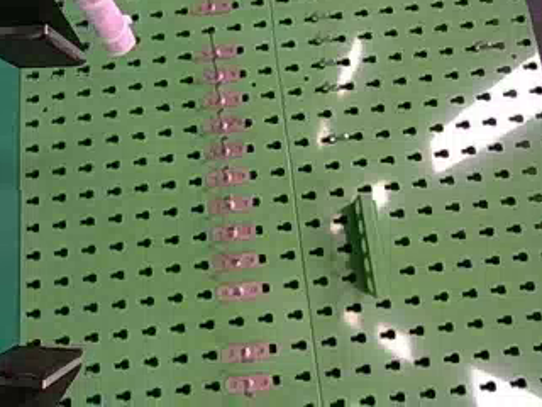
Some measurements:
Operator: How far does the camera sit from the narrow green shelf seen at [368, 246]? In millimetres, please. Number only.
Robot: 565
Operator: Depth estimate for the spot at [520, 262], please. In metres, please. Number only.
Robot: 0.650
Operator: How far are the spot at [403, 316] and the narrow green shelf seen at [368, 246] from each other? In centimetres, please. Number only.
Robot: 15.2
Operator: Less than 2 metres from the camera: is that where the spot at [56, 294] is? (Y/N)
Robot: Y.
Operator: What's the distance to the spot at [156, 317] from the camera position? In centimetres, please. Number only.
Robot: 61.5
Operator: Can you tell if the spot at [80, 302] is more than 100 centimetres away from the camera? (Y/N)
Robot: N.
